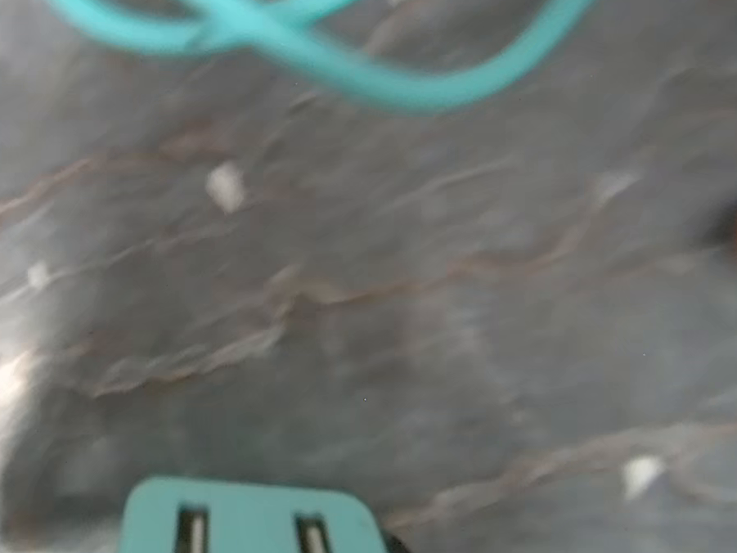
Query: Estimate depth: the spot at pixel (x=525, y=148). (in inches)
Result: 3.4in
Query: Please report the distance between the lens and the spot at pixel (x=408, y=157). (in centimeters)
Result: 8.3cm
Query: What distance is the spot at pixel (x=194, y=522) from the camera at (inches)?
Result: 3.1in
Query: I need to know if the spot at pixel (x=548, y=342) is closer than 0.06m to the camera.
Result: no
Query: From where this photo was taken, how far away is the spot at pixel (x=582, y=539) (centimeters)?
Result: 11.2cm
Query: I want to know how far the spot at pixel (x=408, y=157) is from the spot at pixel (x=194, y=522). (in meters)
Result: 0.058m
